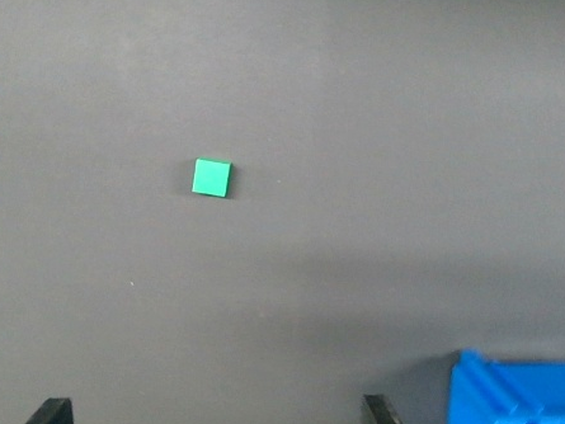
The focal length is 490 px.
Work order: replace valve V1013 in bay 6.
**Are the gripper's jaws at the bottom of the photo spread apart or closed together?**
The gripper's jaws are spread apart.

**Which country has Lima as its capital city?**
Peru

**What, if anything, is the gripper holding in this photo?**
The gripper isn't holding anything.

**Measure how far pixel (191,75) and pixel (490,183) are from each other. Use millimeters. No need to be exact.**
About 354 mm

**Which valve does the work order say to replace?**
The work order says to replace valve V1013.

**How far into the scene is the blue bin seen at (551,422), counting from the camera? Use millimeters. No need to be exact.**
About 460 mm

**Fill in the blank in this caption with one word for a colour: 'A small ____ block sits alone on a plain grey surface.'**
Green

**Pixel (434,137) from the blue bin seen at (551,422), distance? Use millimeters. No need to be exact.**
About 306 mm

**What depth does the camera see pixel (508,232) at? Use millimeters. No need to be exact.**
About 582 mm

